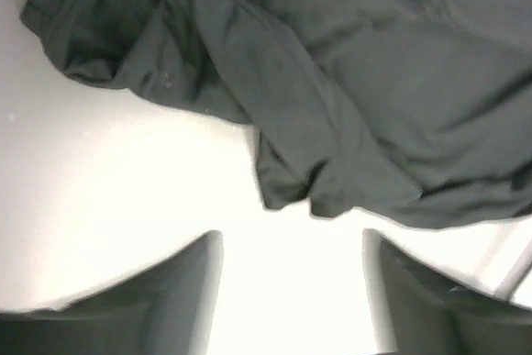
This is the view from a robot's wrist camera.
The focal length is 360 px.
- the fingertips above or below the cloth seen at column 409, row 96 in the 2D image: Below.
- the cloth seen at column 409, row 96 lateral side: Right.
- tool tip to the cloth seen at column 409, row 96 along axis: 6 in.
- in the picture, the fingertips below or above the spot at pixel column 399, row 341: Above.
